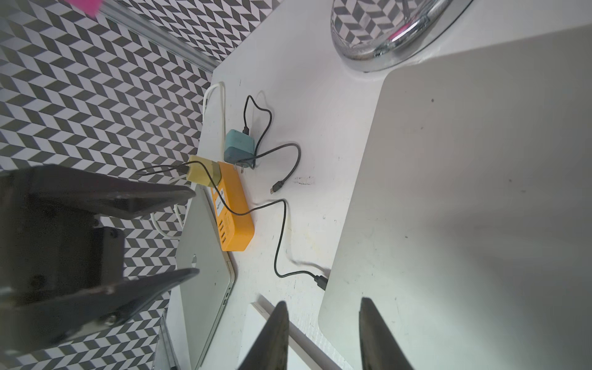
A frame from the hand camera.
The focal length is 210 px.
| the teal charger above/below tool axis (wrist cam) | Up 0.3 inches |
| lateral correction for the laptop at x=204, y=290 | Left |
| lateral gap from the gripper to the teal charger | Left 4.4 inches |
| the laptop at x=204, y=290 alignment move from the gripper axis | Left 7.7 inches / down 9.1 inches |
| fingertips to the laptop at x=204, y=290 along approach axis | 7.8 inches |
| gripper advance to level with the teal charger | 10.0 inches |
